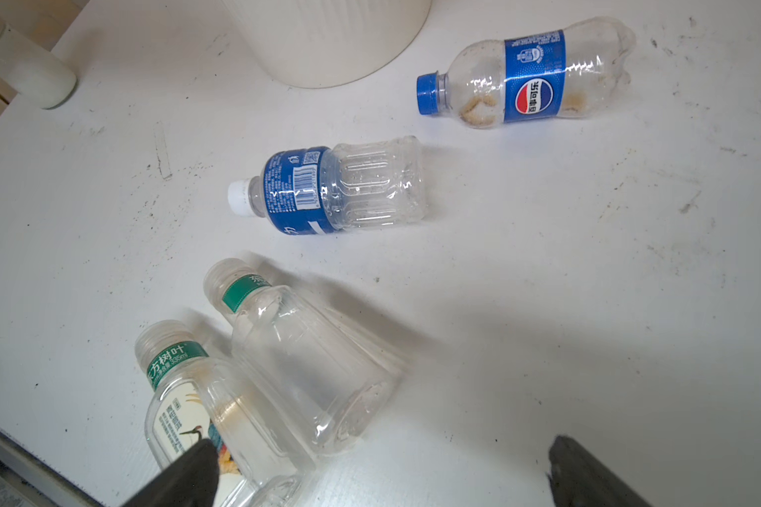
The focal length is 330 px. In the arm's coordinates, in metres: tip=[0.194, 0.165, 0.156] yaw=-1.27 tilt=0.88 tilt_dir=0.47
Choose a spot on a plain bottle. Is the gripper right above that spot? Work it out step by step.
Plain bottle: pixel (490, 89)
Going straight down, the gripper lands at: (423, 434)
Gap right in the picture ~ 0.067 m
Gap up in the picture ~ 0.229 m
Picture right, in the arm's axes = (cos(yaw), sin(yaw)) = (cos(-1.27), sin(-1.27)) = (0.296, -0.955)
Picture up, in the arm's axes = (-sin(yaw), cos(yaw)) = (0.955, 0.296)
Move = gap right * picture right + gap up * picture up = 0.067 * (0.296, -0.955) + 0.229 * (0.955, 0.296) = (0.239, 0.004) m
Target = tip + move = (0.194, 0.165) + (0.239, 0.004) = (0.433, 0.169) m
Length of the move = sqrt(0.239**2 + 0.004**2) = 0.239 m
Lined up (within 0.02 m)? 0.239 >= 0.02, so no
